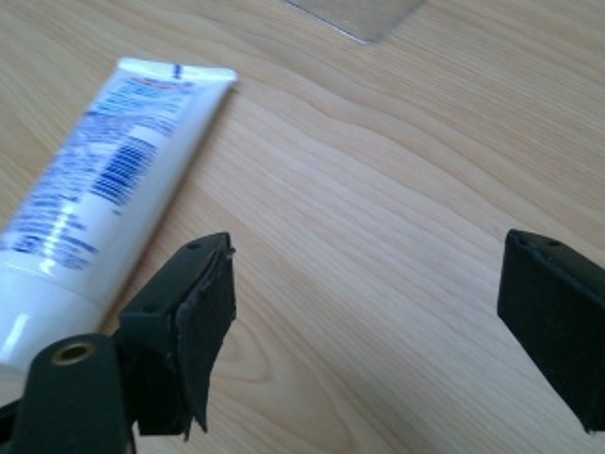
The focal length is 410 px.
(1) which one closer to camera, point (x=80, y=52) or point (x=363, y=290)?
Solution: point (x=363, y=290)
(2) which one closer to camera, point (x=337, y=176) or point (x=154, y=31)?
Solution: point (x=337, y=176)
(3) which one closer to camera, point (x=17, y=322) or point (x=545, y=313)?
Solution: point (x=545, y=313)
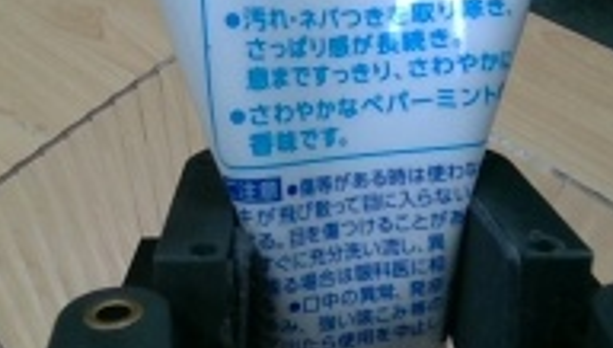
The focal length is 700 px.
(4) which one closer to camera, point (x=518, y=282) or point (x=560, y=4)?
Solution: point (x=518, y=282)
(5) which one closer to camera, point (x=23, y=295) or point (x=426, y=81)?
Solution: point (x=426, y=81)
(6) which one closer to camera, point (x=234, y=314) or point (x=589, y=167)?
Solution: point (x=234, y=314)
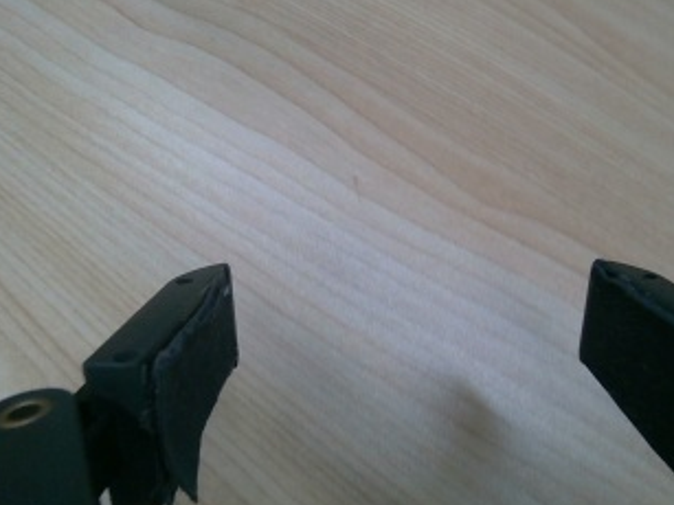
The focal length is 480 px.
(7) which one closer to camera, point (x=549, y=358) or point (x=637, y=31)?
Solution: point (x=549, y=358)
